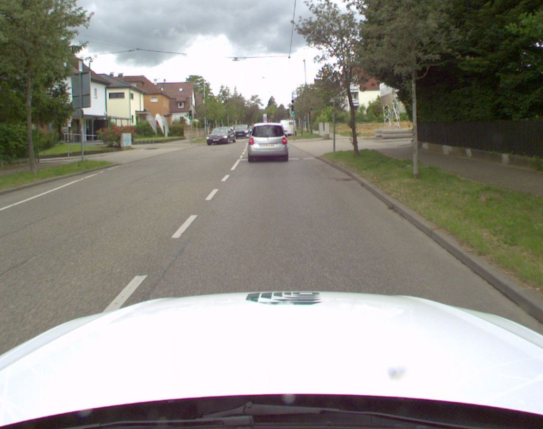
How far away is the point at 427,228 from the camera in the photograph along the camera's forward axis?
6.32 metres

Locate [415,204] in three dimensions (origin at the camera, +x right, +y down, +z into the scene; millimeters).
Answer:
(2413, -190, 7599)

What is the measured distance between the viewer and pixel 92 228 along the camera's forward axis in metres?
6.99

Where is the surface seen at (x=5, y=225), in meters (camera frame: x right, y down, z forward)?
(-4.31, 0.13, 7.52)

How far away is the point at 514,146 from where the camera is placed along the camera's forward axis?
36.9ft

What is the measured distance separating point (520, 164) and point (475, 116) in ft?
8.51

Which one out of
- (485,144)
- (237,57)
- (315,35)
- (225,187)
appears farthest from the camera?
(237,57)

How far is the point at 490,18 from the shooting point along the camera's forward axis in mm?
10449

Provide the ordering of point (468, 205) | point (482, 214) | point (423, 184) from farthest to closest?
point (423, 184) > point (468, 205) > point (482, 214)

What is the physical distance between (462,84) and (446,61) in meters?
2.66

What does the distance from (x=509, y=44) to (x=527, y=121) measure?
6.53 ft

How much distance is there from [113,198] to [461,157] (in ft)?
33.2

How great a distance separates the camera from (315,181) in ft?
37.9

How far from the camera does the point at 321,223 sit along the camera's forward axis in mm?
6877

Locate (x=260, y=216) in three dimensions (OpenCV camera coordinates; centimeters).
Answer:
(-18, 0, 760)

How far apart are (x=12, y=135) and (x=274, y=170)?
38.4ft

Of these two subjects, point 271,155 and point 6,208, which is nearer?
point 6,208

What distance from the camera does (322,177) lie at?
12.5 metres

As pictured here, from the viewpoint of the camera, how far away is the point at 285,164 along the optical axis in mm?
16419

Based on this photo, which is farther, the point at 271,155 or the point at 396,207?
the point at 271,155

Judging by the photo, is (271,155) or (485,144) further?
(271,155)

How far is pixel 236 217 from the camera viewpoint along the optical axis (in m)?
7.44

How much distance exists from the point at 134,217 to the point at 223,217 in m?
1.54
